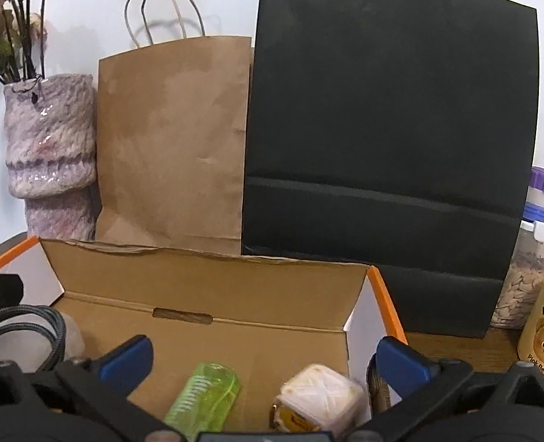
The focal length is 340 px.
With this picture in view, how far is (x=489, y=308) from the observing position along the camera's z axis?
274mm

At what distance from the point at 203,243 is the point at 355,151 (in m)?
0.181

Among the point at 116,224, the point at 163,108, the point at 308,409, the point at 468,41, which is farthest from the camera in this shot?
the point at 116,224

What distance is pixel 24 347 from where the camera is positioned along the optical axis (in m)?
0.179

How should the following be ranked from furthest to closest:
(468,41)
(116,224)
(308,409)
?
(116,224)
(468,41)
(308,409)

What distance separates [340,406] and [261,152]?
8.01 inches

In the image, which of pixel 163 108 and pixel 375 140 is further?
pixel 163 108

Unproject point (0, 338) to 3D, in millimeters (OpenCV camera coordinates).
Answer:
(-188, 75, 172)

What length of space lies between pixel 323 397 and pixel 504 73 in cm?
28.2

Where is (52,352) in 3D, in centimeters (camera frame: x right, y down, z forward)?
(-13.6, 7.7, 16.9)

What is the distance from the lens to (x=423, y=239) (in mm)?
275

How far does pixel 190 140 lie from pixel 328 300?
0.676ft

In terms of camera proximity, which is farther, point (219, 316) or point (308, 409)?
point (219, 316)

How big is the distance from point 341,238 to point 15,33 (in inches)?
17.26

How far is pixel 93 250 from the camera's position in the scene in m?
0.290

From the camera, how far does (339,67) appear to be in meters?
0.255

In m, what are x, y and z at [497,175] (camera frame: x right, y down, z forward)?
(0.189, -0.043, 0.243)

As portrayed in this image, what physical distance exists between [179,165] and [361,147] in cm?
18.4

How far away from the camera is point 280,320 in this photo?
0.959ft

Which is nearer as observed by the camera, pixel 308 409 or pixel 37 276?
pixel 308 409

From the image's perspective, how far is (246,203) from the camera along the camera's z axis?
30.0cm

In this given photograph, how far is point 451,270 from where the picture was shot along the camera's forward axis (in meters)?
0.275

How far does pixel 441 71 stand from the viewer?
0.234m
